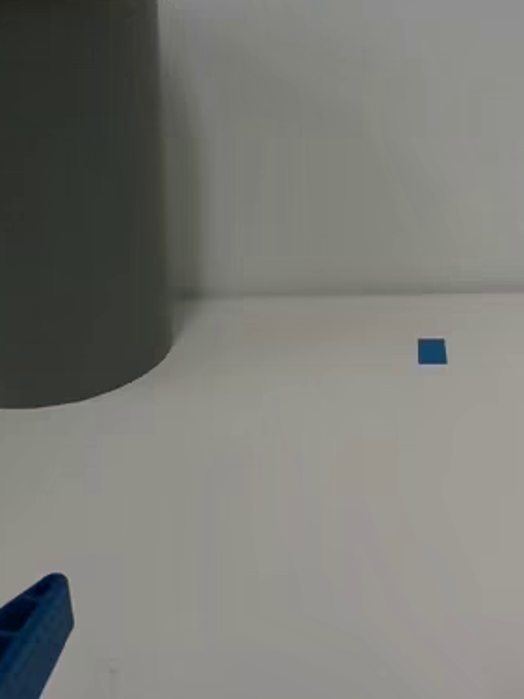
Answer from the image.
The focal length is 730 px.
farther target (point column 409, row 374, point column 487, row 527) - Point column 409, row 374
point column 379, row 482 z distance from camera - 361 millimetres
point column 242, row 47 depth from viewpoint - 527 millimetres
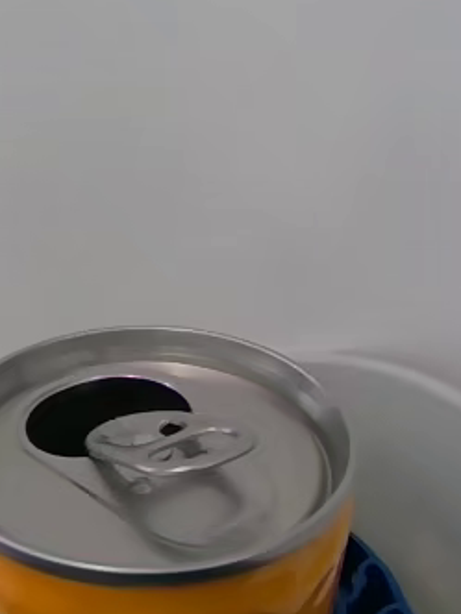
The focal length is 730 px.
farther target (point column 17, row 4, point column 432, row 348) - Point column 432, row 348
point column 204, row 256 z distance from camera - 363 millimetres
point column 410, row 483 depth from viewpoint - 364 millimetres
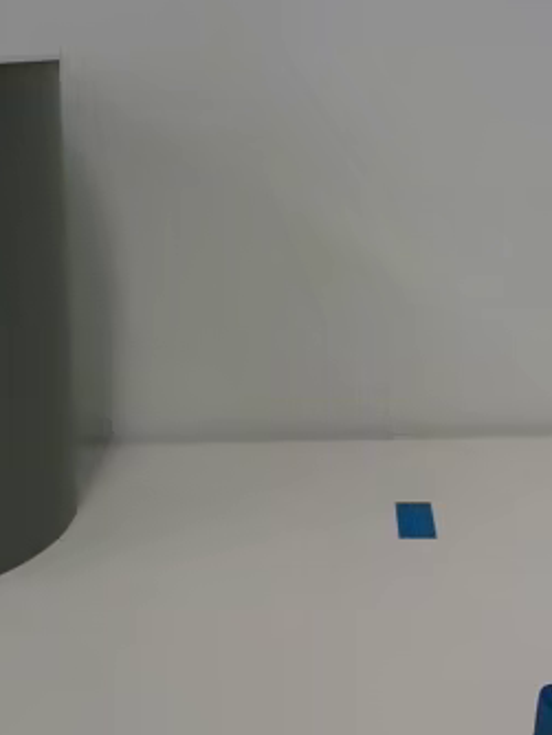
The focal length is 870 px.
farther target (point column 421, row 309, point column 7, row 388) - Point column 421, row 309
point column 64, row 617 z distance from camera - 371 millimetres
point column 265, row 359 depth from viewpoint - 540 millimetres
